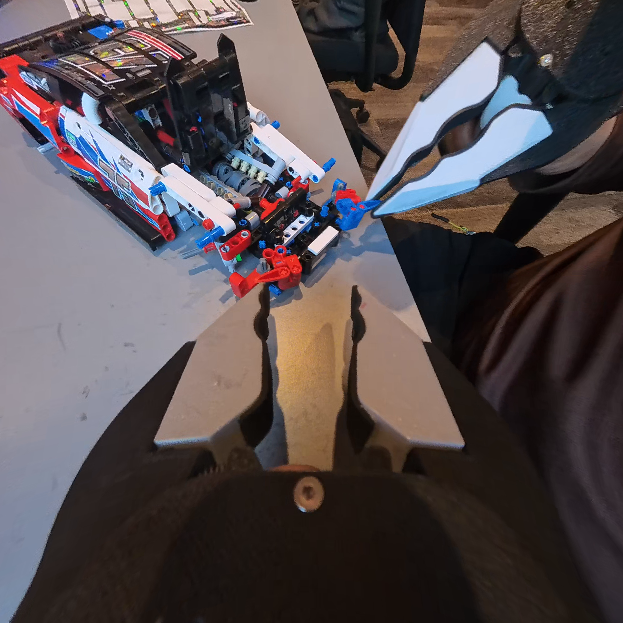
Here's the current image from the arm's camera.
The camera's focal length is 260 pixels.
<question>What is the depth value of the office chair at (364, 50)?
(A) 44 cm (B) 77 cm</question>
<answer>B</answer>
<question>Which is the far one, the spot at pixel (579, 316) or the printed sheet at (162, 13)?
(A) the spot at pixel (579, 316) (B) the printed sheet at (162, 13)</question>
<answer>B</answer>
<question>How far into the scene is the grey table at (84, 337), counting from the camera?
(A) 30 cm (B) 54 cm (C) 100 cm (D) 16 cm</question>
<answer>D</answer>
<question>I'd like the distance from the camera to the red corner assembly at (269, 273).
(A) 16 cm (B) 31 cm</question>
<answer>A</answer>
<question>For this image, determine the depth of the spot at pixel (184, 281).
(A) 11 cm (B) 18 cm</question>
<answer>B</answer>
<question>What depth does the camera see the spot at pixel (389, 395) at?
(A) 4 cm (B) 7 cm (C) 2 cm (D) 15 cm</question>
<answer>B</answer>
